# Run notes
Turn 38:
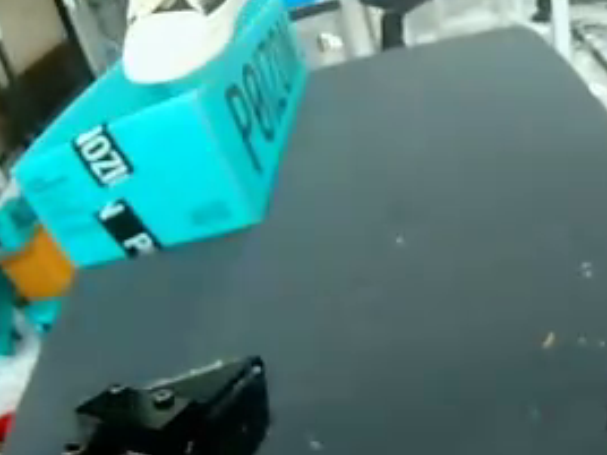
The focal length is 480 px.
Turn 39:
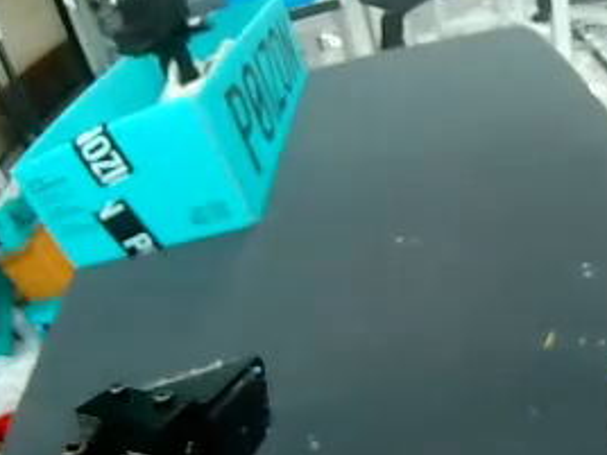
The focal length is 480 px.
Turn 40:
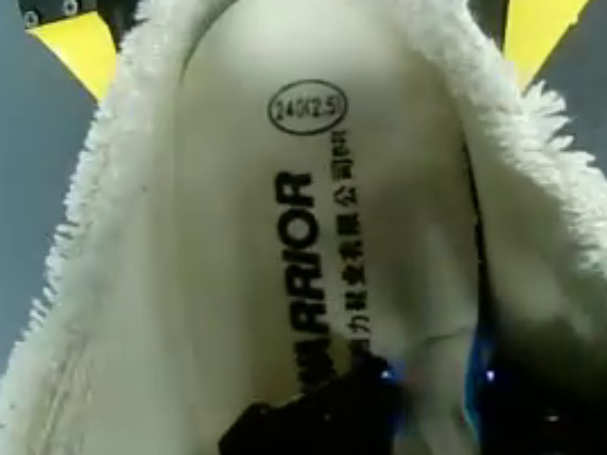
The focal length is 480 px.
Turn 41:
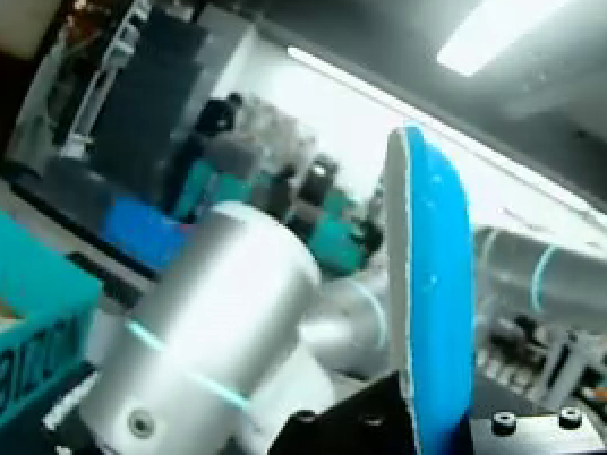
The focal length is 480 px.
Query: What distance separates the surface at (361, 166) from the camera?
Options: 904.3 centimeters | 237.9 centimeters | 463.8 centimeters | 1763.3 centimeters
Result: 463.8 centimeters
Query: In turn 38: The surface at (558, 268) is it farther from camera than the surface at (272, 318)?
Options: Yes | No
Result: No
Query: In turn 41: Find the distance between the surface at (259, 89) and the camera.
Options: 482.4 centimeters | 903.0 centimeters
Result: 482.4 centimeters
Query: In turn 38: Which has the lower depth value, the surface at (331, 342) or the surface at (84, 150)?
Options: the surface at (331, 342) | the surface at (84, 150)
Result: the surface at (331, 342)
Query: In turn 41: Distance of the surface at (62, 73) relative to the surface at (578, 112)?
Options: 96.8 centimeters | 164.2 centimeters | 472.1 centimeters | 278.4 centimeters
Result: 472.1 centimeters
